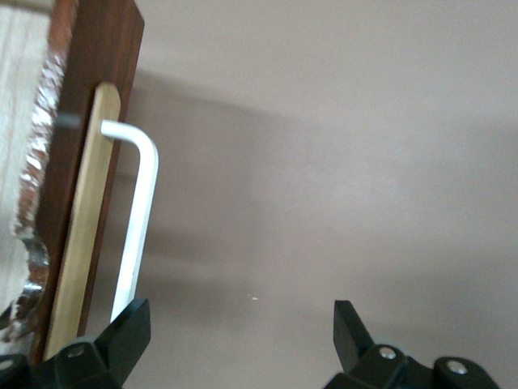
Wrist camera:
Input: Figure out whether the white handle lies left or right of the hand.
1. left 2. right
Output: 1. left
